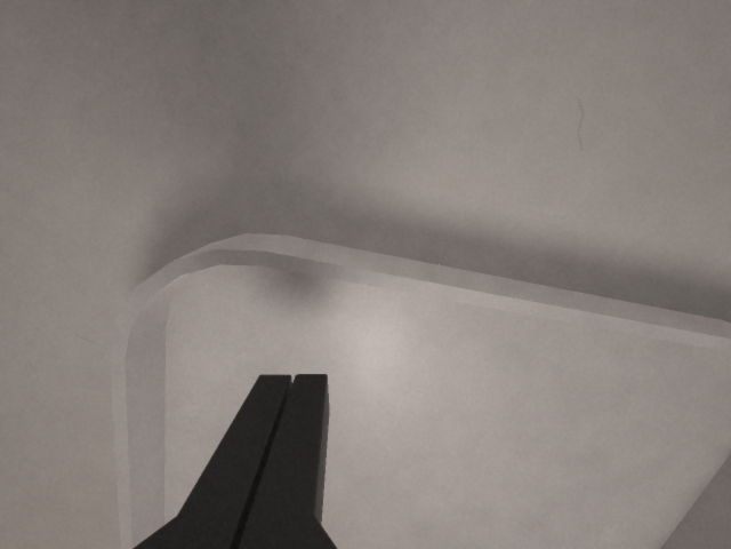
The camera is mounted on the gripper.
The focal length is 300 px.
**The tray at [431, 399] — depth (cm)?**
~13.3 cm

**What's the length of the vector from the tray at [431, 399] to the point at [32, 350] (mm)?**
~166 mm

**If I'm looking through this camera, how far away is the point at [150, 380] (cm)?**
~11.5 cm

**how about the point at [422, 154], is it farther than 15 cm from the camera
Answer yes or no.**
no

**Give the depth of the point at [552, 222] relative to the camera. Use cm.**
~11.3 cm

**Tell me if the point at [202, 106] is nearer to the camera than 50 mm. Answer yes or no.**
no

